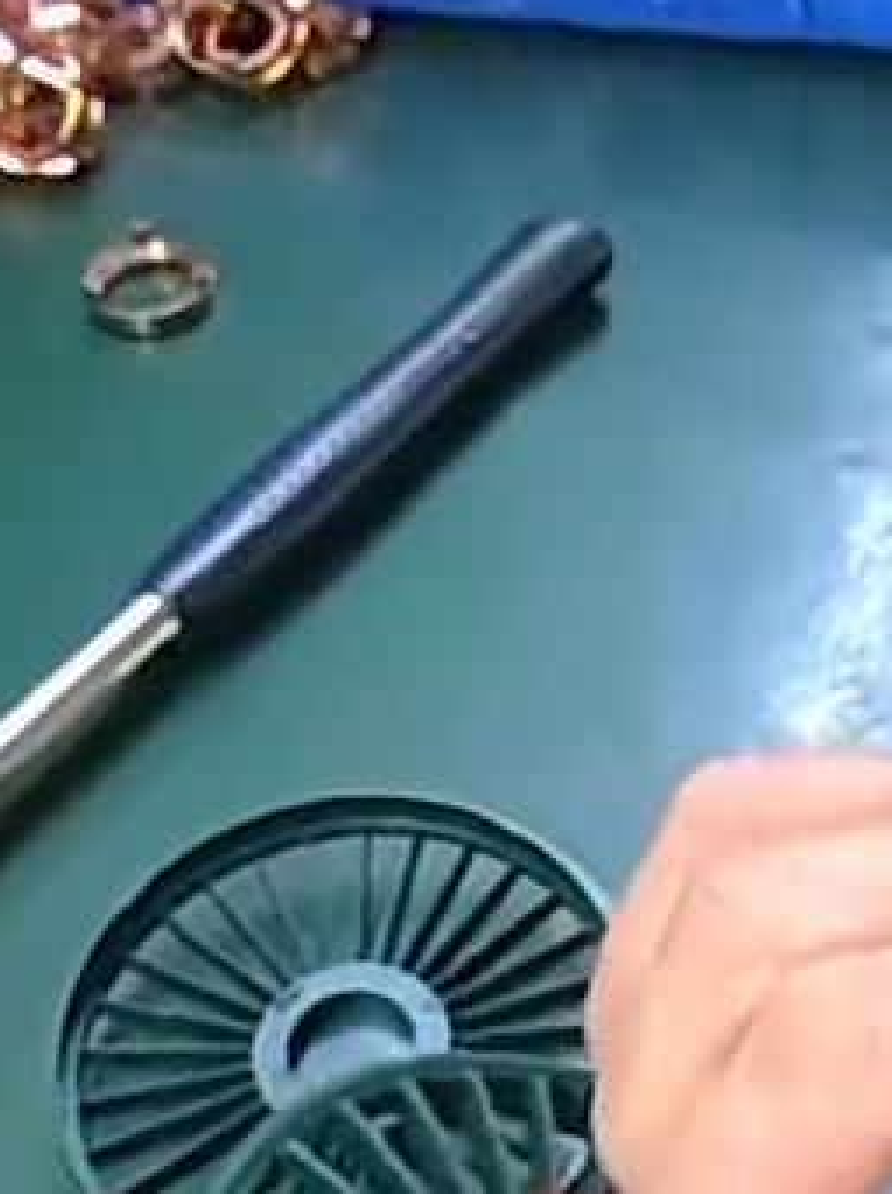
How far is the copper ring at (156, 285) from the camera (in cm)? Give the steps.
Opposite edges: (80, 285), (216, 285)
Actual size ~ 3.0 cm
Size in the image = 216 - 80 = 136 px
Focal length ~ 2080 px
Distance = focal length * actual size / size in the image = 2080 * 3.0 / 136 = 45.9 cm
